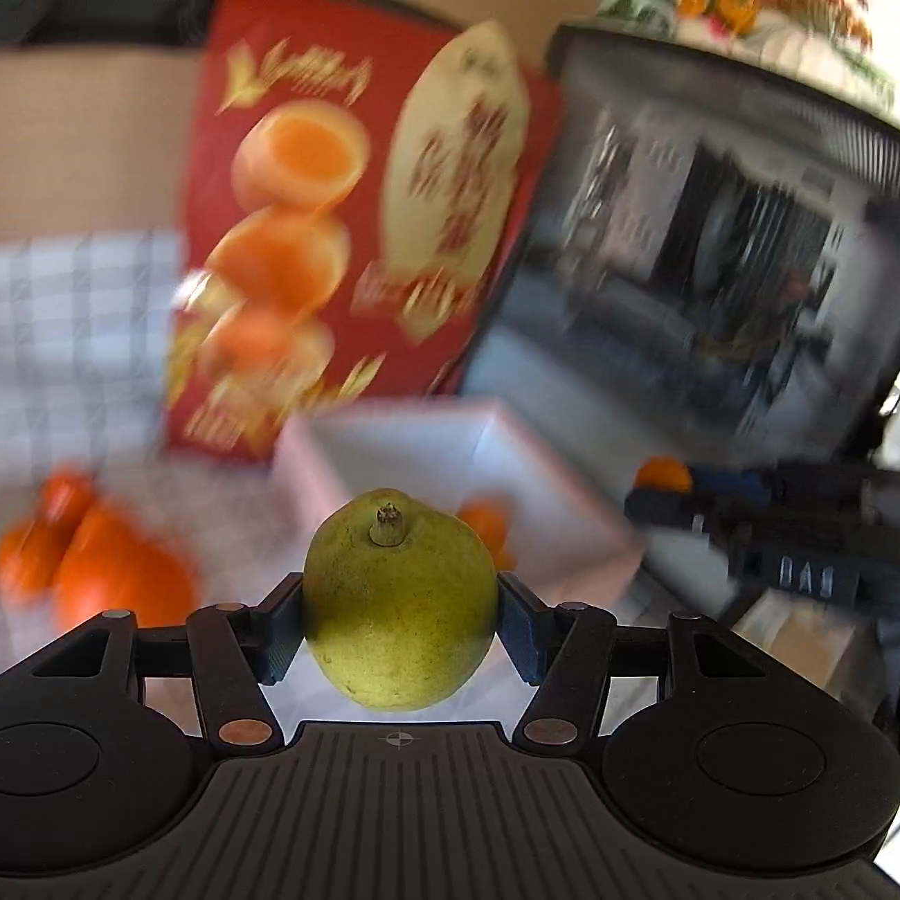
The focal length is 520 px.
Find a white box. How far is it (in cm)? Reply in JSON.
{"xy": [448, 451], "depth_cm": 45.3}
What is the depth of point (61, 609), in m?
0.204
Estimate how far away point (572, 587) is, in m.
0.292
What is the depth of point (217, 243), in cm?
28.7
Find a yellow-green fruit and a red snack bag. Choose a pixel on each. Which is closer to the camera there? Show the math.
Yellow-green fruit: pixel (397, 579), depth ≈ 11.2 cm
Red snack bag: pixel (370, 151), depth ≈ 28.1 cm
Comparison: 11.2 < 28.1
Answer: yellow-green fruit
